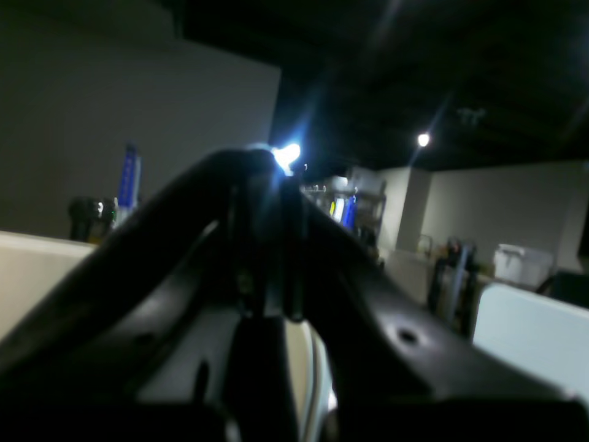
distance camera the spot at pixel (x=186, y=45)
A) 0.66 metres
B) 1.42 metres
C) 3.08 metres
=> C)
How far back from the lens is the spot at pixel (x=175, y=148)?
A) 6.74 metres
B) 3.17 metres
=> B)
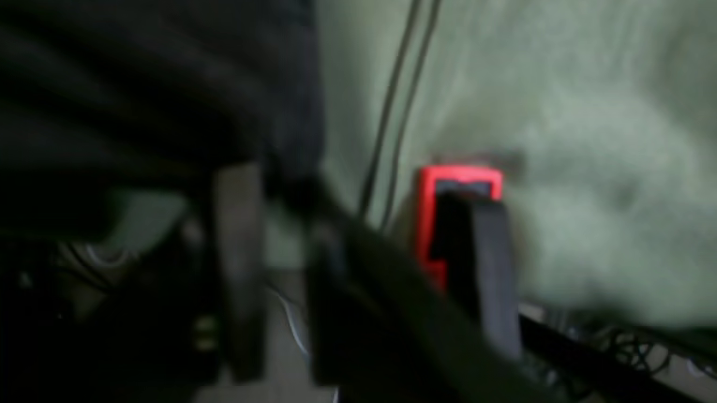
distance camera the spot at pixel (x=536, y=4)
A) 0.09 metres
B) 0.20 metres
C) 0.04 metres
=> B)
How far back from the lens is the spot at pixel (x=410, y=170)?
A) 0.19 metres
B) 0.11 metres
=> A)
